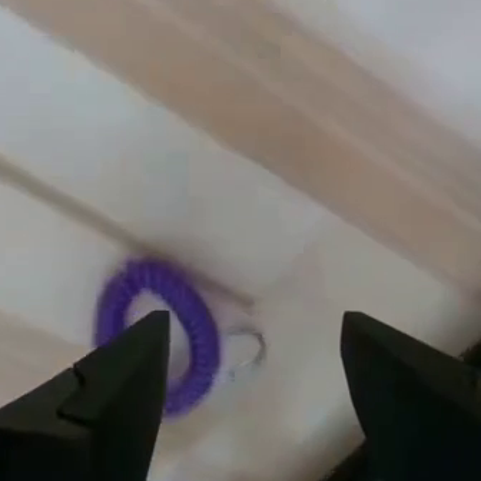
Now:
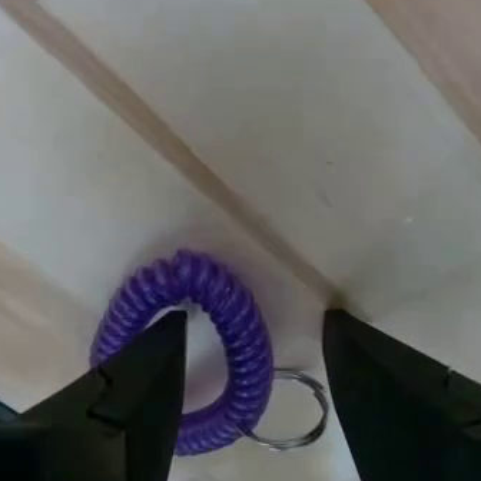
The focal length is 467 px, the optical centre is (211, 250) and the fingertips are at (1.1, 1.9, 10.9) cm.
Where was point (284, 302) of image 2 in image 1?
[209, 282]
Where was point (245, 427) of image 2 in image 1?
[208, 384]
